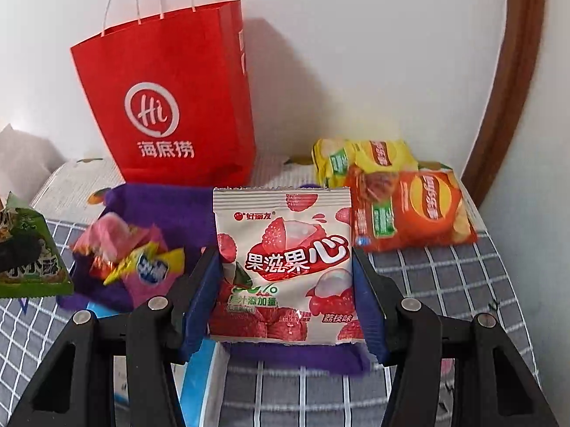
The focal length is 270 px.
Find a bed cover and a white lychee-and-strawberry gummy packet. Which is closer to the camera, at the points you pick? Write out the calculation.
Bed cover: at (433, 301), depth ~ 26.6 cm
White lychee-and-strawberry gummy packet: at (284, 257), depth ~ 10.7 cm
Compare the depths: 10.7 < 26.6
Closer: white lychee-and-strawberry gummy packet
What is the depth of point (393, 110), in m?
0.440
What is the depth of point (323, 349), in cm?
20.8
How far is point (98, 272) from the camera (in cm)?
28.2
